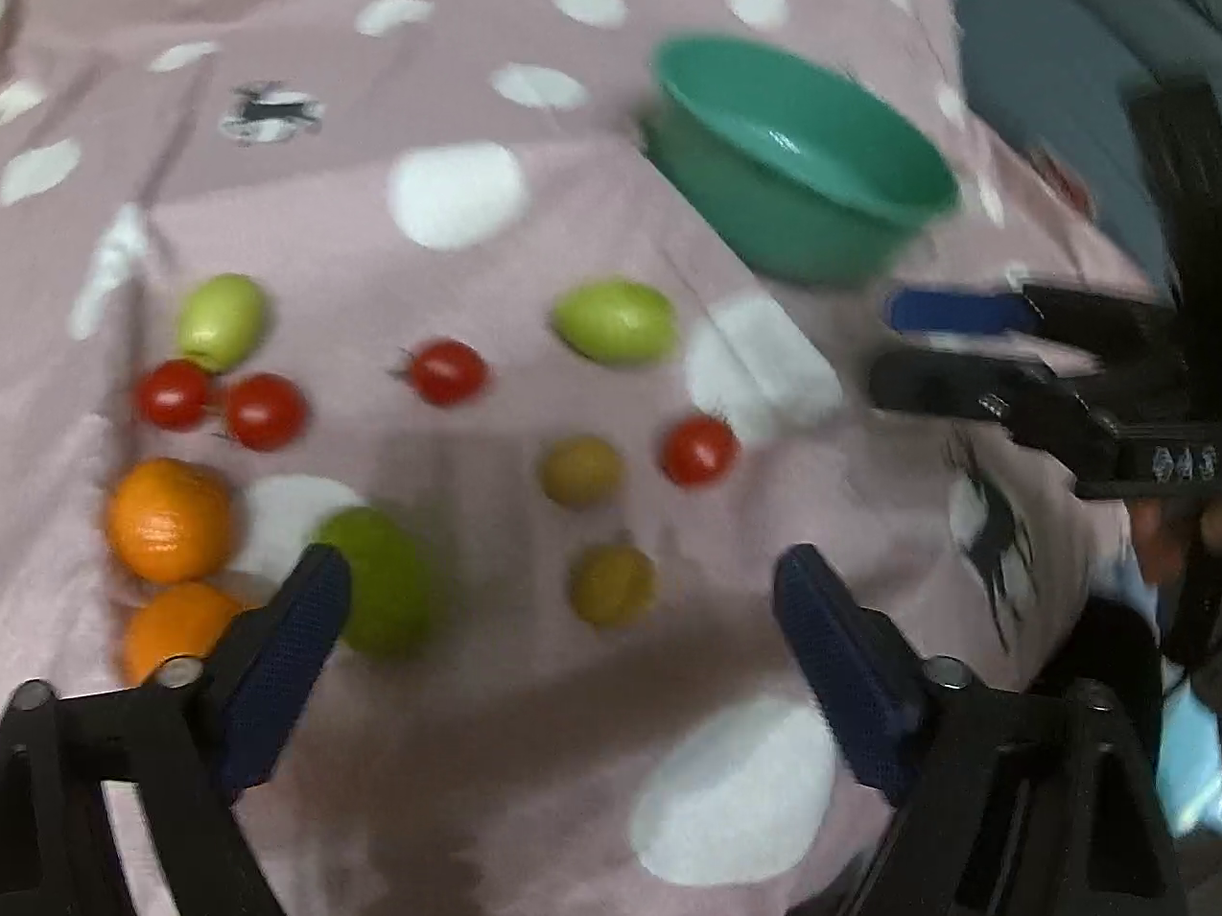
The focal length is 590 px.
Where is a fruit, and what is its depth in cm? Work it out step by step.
Location: (613, 583)
Endpoints: (568, 586), (655, 586)
Span in pixels = 655 - 568 = 87 px
Physical span ≈ 2.8 cm
Distance from the camera = focal length · physical span / span in pixels = 590 · 2.8 / 87 = 19.0 cm
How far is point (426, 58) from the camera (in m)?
0.411
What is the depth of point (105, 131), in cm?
30.4
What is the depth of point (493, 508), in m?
0.208
